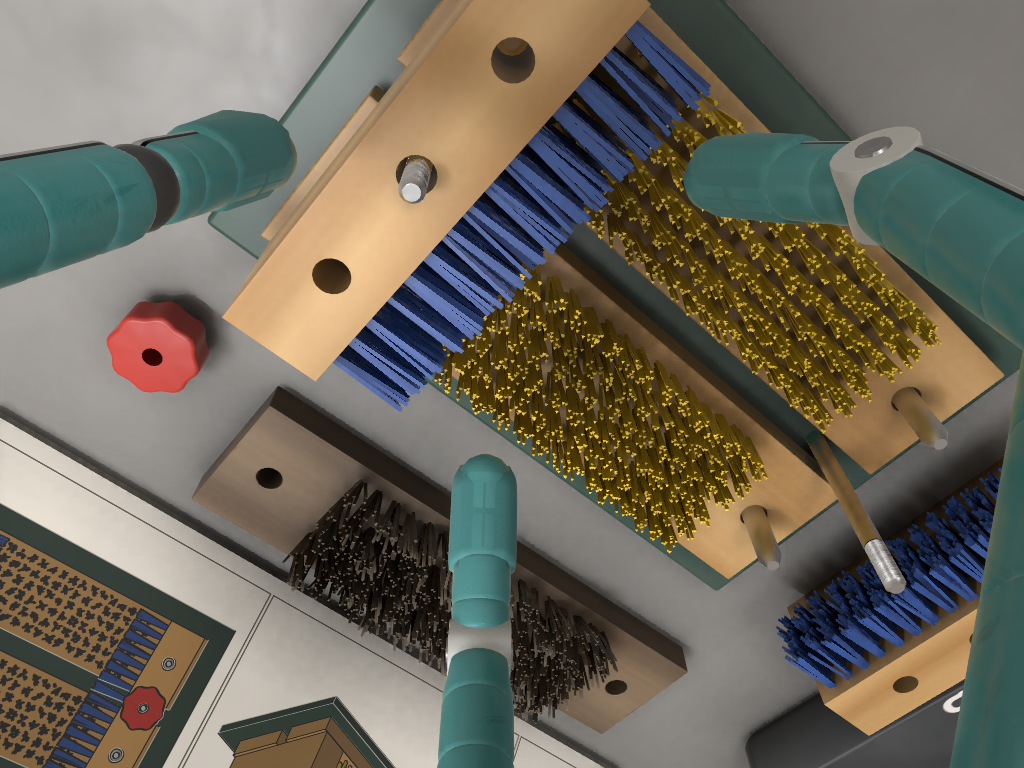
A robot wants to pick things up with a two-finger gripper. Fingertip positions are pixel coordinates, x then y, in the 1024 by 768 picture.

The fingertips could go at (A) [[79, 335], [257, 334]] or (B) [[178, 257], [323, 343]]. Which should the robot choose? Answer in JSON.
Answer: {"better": "A", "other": "misses"}

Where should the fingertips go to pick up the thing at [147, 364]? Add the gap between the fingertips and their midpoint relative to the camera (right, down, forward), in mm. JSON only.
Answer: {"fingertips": [[98, 289], [234, 376]], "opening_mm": 52, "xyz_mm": [-117, -17, 292]}

